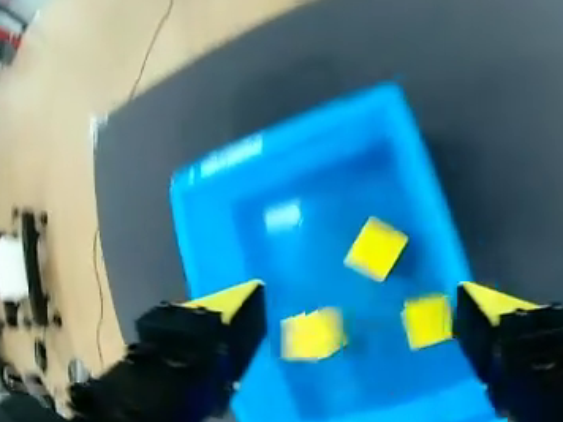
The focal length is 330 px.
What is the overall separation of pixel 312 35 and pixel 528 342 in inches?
11.82

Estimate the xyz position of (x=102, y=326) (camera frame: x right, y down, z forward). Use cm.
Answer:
(-92.4, 59.4, 143.3)

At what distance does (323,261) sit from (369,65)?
170 millimetres

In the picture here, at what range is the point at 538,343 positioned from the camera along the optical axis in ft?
0.21

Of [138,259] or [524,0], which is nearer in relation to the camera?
[524,0]

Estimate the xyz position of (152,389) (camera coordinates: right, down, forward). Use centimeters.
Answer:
(-3.2, 4.2, 6.6)

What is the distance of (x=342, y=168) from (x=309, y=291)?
0.10 m

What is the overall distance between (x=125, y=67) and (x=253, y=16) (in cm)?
75.7

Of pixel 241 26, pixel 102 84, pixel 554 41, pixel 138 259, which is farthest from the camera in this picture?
pixel 102 84

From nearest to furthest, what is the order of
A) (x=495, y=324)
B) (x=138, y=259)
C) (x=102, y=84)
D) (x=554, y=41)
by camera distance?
(x=495, y=324), (x=554, y=41), (x=138, y=259), (x=102, y=84)

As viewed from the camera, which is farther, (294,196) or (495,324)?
(294,196)

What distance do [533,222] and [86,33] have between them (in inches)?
97.02

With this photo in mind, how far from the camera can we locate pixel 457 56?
0.757 ft

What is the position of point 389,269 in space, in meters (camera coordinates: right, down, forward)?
(0.075, 0.043, 0.227)

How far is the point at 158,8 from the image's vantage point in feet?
4.79

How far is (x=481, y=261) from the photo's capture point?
8.48 inches

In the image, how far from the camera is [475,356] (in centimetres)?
8.8

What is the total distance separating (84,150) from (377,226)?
177.4 centimetres

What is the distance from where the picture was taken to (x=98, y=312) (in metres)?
1.44

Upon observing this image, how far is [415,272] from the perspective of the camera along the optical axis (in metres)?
0.23

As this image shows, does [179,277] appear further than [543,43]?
Yes

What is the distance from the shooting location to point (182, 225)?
0.23 m

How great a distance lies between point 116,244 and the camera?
35.4 cm
